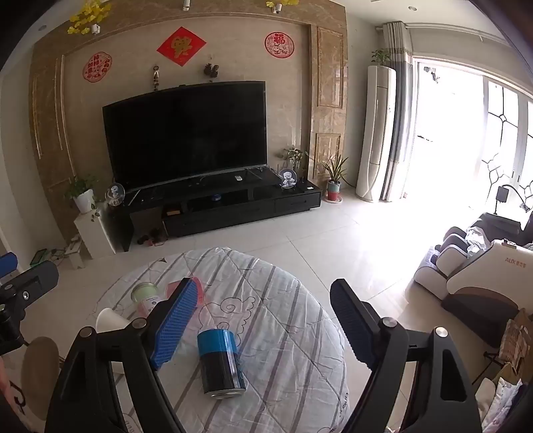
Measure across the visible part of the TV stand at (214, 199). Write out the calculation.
Actual size ~ 50.7 cm
Edge pixels: (209, 175), (221, 227)
Size in the image = sqrt((221 - 209)**2 + (227 - 175)**2) = 53 px
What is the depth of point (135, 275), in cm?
46.0
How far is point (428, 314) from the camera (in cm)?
100.2
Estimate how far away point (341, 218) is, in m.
2.035
